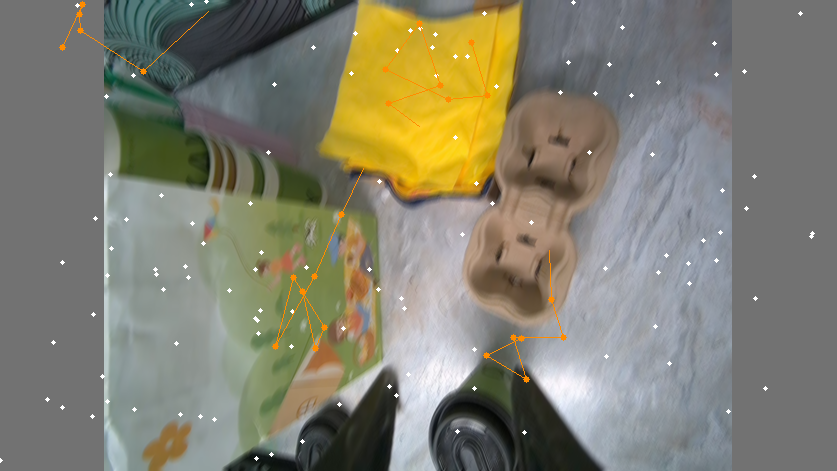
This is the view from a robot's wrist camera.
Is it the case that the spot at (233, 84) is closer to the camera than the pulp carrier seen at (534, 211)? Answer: nope
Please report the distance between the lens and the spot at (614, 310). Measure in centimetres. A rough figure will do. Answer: Its depth is about 28 centimetres.
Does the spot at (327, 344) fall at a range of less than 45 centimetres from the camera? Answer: yep
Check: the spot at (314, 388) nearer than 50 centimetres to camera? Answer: yep
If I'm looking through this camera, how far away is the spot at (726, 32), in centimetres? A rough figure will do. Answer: The spot at (726, 32) sits about 24 centimetres away.
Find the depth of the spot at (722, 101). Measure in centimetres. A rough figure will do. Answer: Somewhere near 24 centimetres.
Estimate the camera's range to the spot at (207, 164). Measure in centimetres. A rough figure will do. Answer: Close to 31 centimetres.
